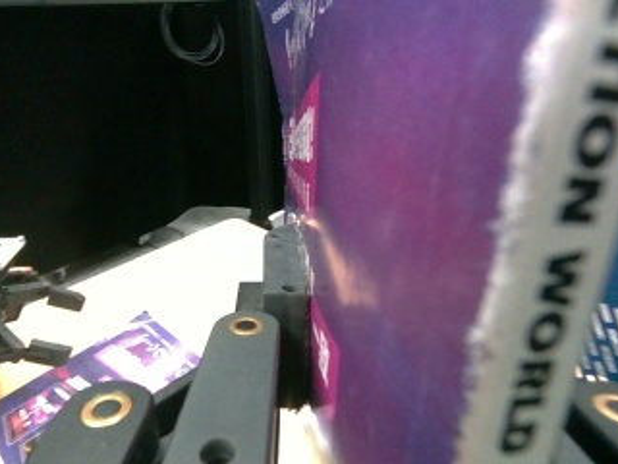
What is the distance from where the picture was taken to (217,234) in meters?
0.775

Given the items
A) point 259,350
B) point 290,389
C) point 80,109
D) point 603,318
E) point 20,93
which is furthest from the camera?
point 80,109

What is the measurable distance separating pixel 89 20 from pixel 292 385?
156.8cm

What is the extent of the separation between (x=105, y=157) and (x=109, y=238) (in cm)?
34.1

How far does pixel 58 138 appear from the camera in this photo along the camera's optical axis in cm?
135.7

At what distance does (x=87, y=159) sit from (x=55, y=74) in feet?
0.994

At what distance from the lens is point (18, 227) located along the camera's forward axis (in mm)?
1355

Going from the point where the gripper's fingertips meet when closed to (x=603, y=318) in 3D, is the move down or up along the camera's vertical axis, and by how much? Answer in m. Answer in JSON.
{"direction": "down", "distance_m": 0.068}

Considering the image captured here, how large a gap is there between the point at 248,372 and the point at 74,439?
0.026 metres

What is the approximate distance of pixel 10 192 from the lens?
130.0cm

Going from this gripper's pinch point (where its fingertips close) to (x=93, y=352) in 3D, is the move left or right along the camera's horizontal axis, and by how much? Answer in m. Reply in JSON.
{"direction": "left", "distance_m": 0.252}

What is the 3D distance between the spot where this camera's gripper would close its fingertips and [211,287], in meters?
0.544

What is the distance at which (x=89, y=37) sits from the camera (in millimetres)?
1318

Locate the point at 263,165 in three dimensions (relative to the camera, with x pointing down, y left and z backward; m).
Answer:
(-0.279, 0.193, -1.750)

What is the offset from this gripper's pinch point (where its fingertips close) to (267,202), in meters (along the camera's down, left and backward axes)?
(-0.138, 0.186, -1.728)

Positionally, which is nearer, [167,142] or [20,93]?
[20,93]

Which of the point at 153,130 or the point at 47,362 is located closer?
the point at 47,362

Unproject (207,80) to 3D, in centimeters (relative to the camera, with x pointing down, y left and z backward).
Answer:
(-60.8, 40.8, -165.4)

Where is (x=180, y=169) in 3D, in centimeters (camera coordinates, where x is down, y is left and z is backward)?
(-27.2, 55.8, -178.3)

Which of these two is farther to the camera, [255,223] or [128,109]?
[255,223]

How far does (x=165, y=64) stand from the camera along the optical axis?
5.089 feet

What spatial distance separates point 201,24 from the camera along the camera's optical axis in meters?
1.567

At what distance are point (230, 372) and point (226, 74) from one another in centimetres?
173.9

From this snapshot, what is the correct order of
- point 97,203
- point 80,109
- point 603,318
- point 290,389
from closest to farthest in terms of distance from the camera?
1. point 290,389
2. point 603,318
3. point 80,109
4. point 97,203

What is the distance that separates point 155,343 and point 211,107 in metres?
1.407

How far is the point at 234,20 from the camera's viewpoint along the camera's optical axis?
5.133 ft

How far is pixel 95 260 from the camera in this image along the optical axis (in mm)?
1819
